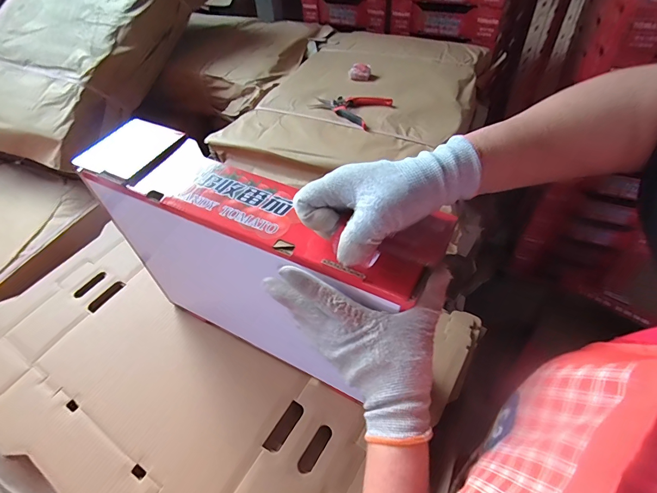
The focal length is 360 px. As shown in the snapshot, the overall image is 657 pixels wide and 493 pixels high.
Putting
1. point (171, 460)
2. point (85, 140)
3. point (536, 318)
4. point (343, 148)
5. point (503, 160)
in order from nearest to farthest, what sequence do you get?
point (503, 160), point (171, 460), point (343, 148), point (85, 140), point (536, 318)

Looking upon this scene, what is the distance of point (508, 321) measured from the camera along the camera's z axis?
63.33 inches

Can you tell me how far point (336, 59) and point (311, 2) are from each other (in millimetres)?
589

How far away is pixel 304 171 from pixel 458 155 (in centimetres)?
48.6

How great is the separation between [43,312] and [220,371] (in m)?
0.36

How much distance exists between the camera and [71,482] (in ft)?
1.53

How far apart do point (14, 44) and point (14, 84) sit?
0.16 meters

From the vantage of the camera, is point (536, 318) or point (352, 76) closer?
point (352, 76)

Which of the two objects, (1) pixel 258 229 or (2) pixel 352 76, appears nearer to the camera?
(1) pixel 258 229

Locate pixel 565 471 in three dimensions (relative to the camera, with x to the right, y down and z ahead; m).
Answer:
(0.117, 0.111, 0.179)

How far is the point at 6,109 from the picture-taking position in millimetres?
873

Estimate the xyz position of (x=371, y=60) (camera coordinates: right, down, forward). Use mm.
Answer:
(127, -547, 1067)

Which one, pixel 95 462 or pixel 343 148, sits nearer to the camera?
pixel 95 462

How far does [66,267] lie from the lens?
0.70 m

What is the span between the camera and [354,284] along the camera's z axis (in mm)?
301

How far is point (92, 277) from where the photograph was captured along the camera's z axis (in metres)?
0.69

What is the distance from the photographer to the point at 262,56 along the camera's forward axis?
3.516 feet

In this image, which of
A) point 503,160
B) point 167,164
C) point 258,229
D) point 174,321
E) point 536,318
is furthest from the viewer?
point 536,318

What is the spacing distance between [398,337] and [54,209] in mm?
918

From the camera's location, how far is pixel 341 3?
1.41 metres

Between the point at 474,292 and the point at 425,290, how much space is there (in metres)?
1.47

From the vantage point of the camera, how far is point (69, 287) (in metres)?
0.68

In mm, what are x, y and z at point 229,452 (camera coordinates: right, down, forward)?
(-132, 274, 484)
